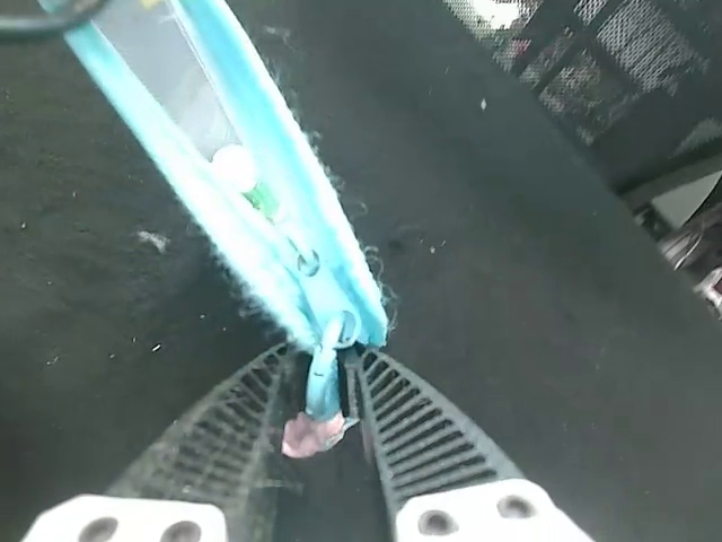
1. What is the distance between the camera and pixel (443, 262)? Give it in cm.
That's 34.5 cm.
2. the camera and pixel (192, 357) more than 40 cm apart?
No
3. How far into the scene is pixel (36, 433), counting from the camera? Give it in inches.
Pixel (36, 433) sits about 9.0 in away.
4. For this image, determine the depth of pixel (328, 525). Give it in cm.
Its depth is about 25.0 cm.
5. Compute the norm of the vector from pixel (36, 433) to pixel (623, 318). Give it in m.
0.370 m or so.
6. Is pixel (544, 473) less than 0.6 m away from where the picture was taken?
Yes
